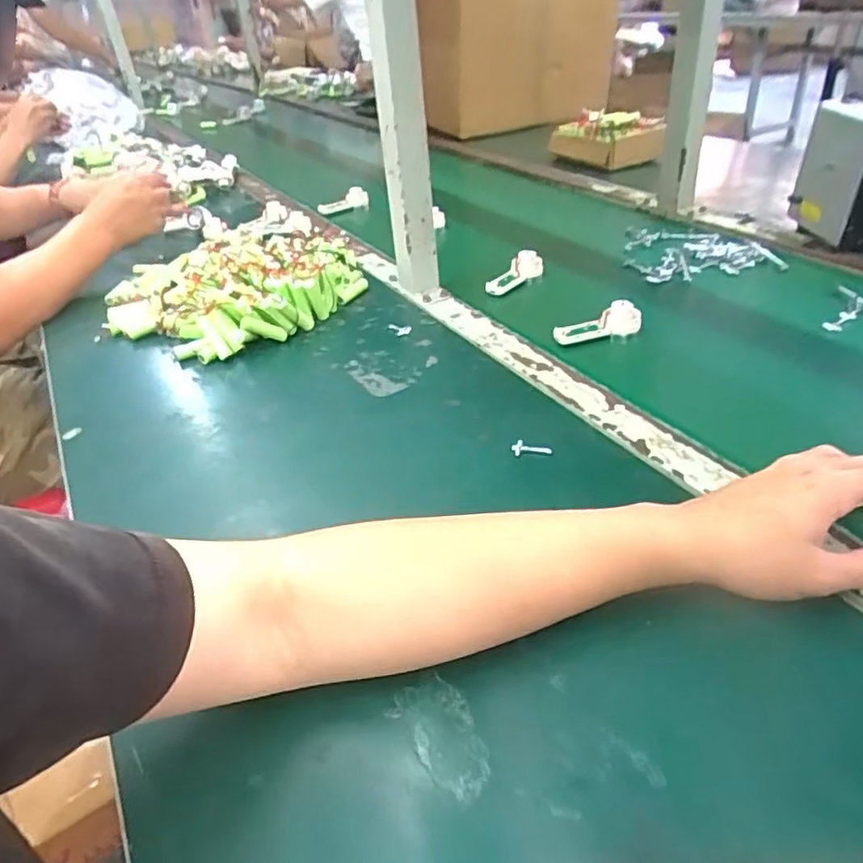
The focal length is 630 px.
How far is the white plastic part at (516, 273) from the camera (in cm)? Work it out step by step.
Endpoints: (484, 289), (542, 260)
Actual size ≈ 8.2 cm
Size in pixels = √((542 - 484)² + (289 - 260)²) = 65 px
Depth = focal length · actual size / size in pixels = 630 · 8.2 / 65 = 79.5 cm
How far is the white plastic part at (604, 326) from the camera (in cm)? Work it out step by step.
Endpoints: (553, 329), (641, 315)
Actual size ≈ 9.4 cm
Size in pixels = √((641 - 553)² + (329 - 315)²) = 89 px
Depth = focal length · actual size / size in pixels = 630 · 9.4 / 89 = 66.5 cm
